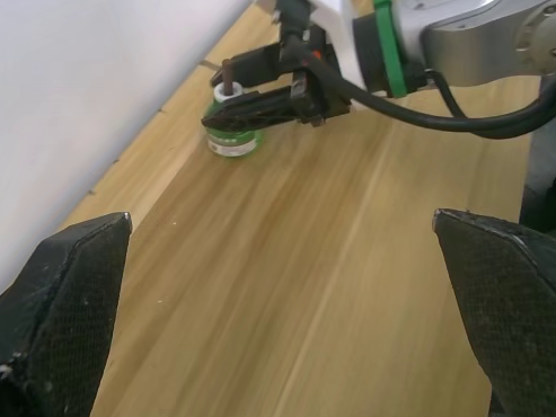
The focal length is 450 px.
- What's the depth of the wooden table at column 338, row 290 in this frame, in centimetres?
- around 28.0 centimetres
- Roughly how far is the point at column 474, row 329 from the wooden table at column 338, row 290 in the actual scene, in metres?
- around 0.192 metres
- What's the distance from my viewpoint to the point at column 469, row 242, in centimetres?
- around 9.2 centimetres
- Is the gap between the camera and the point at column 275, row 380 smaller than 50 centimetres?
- yes
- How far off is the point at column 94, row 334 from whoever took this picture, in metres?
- around 0.077 metres
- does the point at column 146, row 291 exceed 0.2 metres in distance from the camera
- yes
